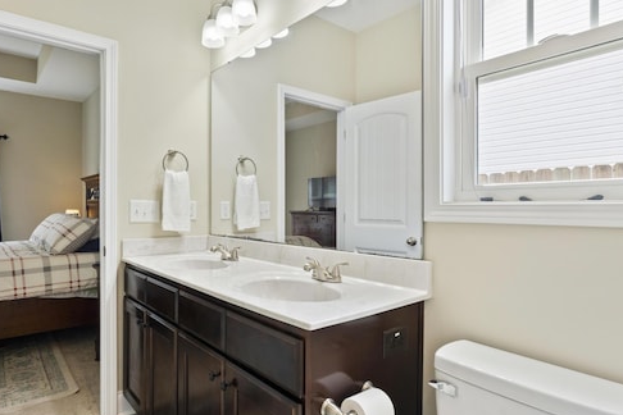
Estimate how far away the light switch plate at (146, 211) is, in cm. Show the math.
Endpoints: (129, 212), (159, 212)
True size ≈ 17.0 cm
Size in the image = 159 - 129 = 30 px
Focal length ≈ 390 px
Depth = focal length * true size / size in the image = 390 * 17.0 / 30 = 221.0 cm
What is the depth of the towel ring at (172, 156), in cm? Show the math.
Endpoints: (161, 161), (189, 161)
True size ≈ 15.9 cm
Size in the image = 189 - 161 = 28 px
Depth = focal length * true size / size in the image = 390 * 15.9 / 28 = 221.5 cm
